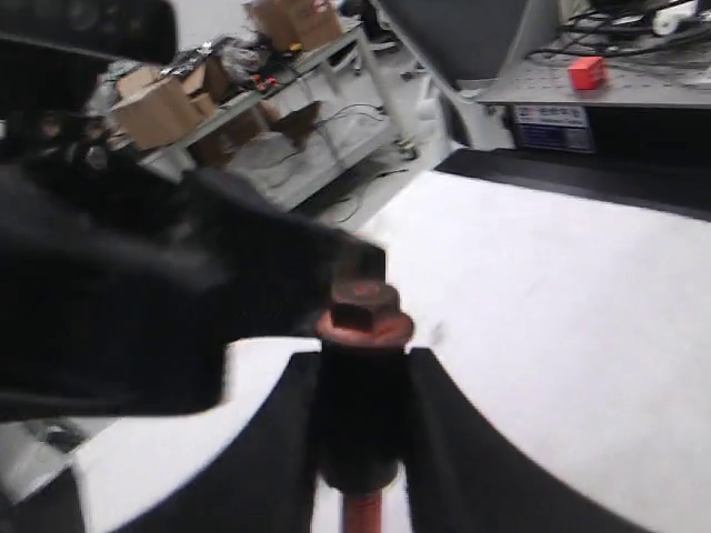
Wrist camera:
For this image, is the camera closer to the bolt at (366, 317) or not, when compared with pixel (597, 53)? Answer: yep
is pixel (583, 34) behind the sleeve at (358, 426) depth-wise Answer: yep
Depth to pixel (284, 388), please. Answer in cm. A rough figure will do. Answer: 10 cm
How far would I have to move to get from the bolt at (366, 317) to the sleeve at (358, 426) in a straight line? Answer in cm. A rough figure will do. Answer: 2 cm
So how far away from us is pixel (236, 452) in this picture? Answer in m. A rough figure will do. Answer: 0.08 m
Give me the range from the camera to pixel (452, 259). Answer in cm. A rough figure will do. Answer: 63 cm
